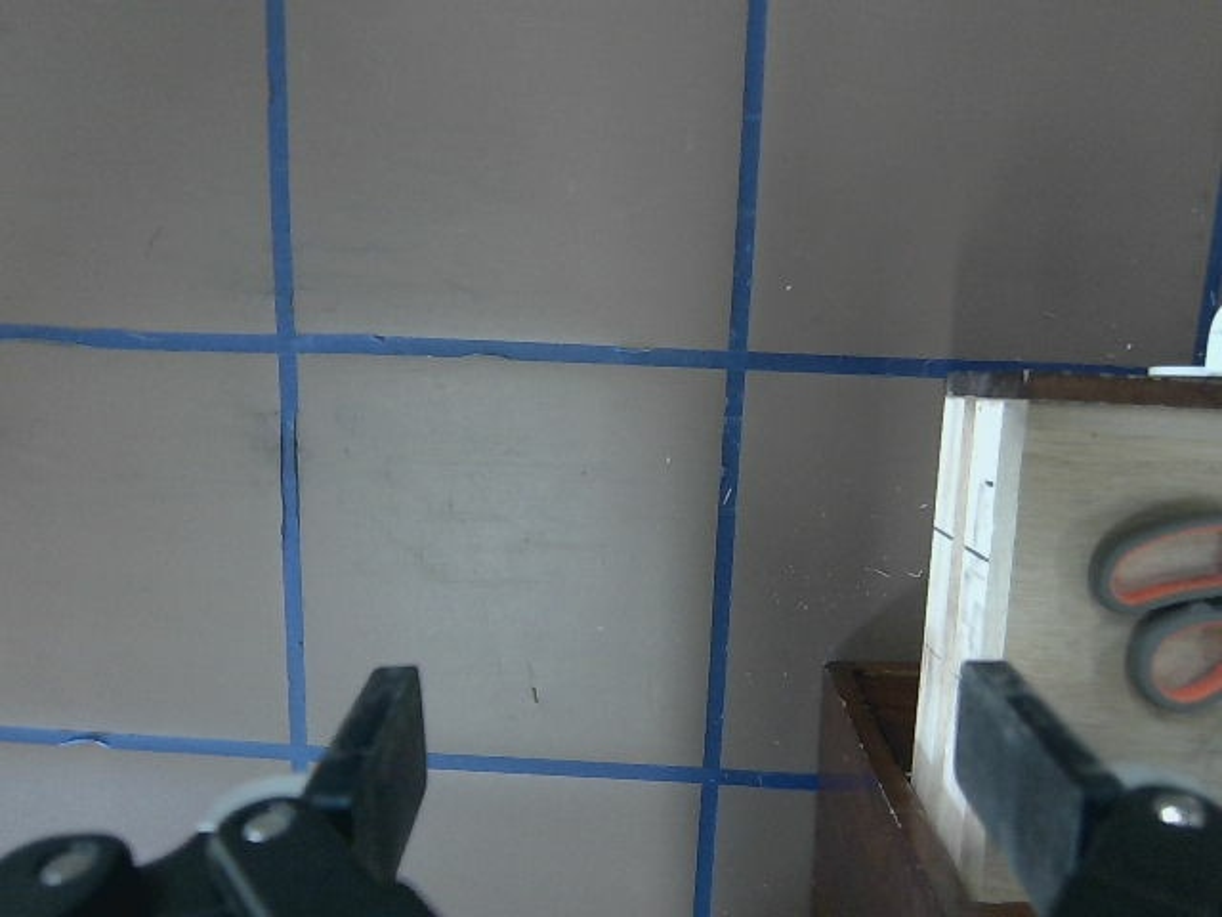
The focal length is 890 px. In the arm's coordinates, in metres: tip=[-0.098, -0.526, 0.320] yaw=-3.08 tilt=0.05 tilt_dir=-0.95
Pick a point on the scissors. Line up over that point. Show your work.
Scissors: pixel (1156, 574)
Spot straight below the gripper: (676, 428)
Offset right in the image ≈ 0.192 m
Offset up in the image ≈ -0.044 m
Image right, in the arm's axes = (cos(yaw), sin(yaw)) = (cos(-3.08), sin(-3.08)) = (-0.998, -0.062)
Image up, in the arm's axes = (-sin(yaw), cos(yaw)) = (0.062, -0.998)
Move = offset right * image right + offset up * image up = 0.192 * (-0.998, -0.062) + (-0.044) * (0.062, -0.998) = (-0.194, 0.032) m
Goal = tip + move = (-0.098, -0.526) + (-0.194, 0.032) = (-0.292, -0.494) m
Length of the move = sqrt((-0.194)^2 + 0.032^2) = 0.197 m
Lined up before the move (within 0.02 m)? 0.197 >= 0.02, so no
